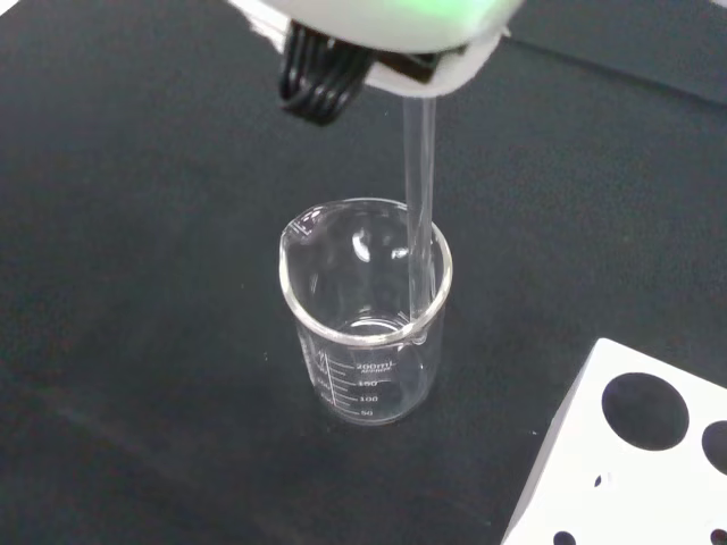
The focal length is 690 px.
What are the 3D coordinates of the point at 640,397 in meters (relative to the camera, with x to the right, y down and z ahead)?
(0.100, 0.046, 0.257)

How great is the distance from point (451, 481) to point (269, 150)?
23.2cm

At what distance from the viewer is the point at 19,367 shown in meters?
0.360

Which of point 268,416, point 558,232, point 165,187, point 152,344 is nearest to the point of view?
point 268,416

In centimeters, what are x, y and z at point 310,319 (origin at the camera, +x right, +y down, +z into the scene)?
(-2.1, 1.7, 26.0)

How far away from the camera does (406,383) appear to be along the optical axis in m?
0.303

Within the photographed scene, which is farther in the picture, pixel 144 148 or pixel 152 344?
pixel 144 148

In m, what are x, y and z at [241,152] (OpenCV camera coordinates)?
(-0.079, -0.076, 0.437)

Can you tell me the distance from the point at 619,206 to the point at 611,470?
0.209 meters

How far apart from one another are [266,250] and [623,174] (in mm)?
217

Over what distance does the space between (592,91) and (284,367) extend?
0.272 meters

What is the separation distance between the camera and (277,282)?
0.384m

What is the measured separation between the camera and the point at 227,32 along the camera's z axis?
0.499 meters

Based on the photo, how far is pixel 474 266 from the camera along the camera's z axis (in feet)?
1.267

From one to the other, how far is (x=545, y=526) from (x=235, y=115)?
322 millimetres

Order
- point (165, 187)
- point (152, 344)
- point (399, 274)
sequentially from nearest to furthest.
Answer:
point (399, 274), point (152, 344), point (165, 187)

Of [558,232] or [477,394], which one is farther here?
[558,232]

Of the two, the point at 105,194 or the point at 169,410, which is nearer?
the point at 169,410

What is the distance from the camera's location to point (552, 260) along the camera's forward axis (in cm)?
38.7

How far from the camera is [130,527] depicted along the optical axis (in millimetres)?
316

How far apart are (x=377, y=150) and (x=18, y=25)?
0.948ft

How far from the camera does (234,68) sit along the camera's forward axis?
478mm

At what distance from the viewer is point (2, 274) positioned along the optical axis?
39.2cm
